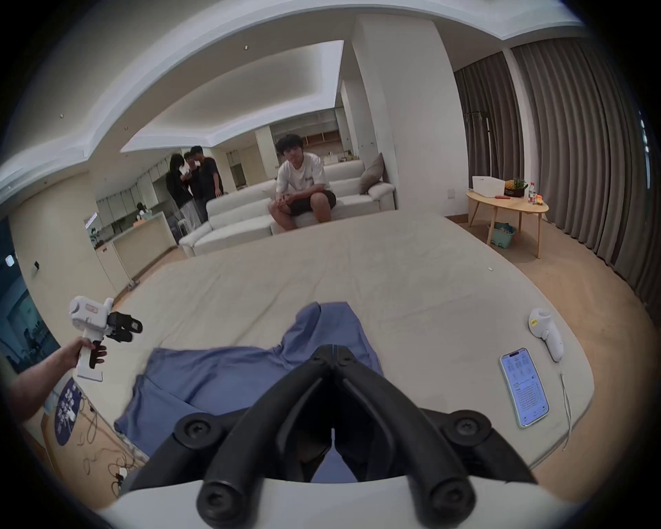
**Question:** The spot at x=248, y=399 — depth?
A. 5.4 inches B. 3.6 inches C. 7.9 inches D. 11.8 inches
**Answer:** D

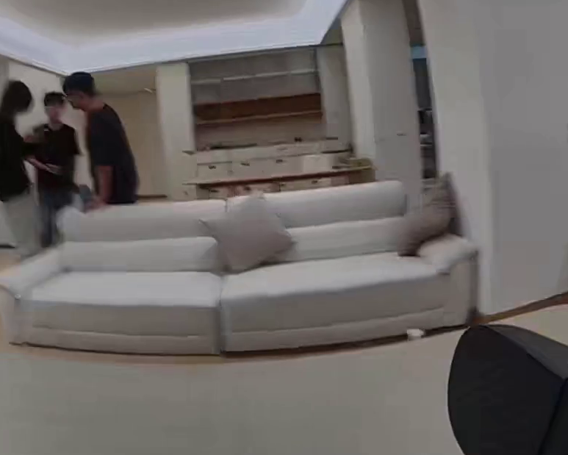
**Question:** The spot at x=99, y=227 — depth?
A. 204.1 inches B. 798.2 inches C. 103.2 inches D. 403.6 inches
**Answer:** C

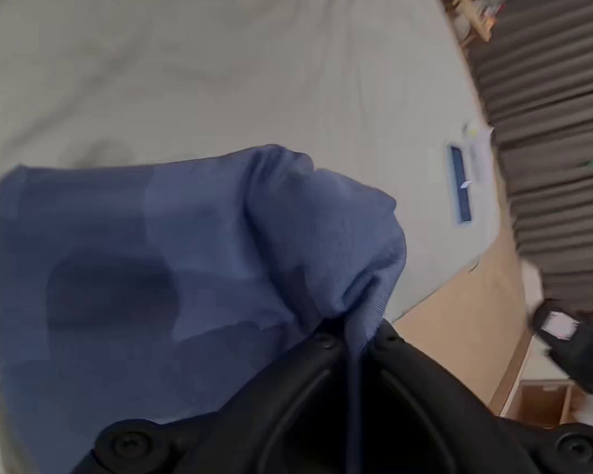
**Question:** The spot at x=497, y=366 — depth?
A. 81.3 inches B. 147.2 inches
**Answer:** A

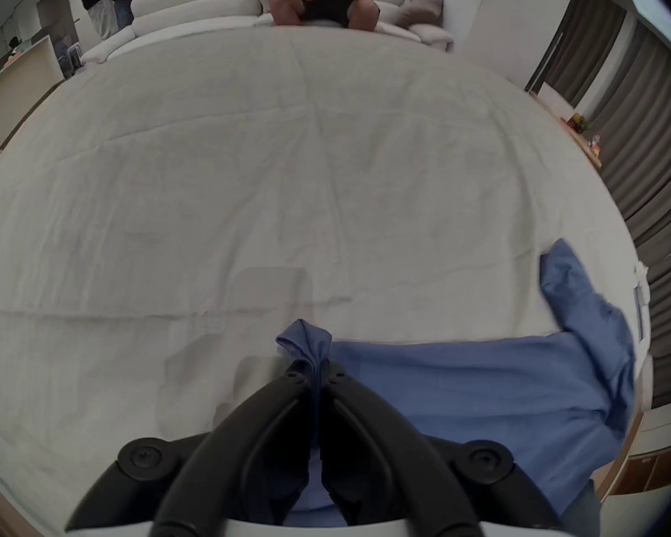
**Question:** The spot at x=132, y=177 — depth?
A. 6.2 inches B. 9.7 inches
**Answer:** A

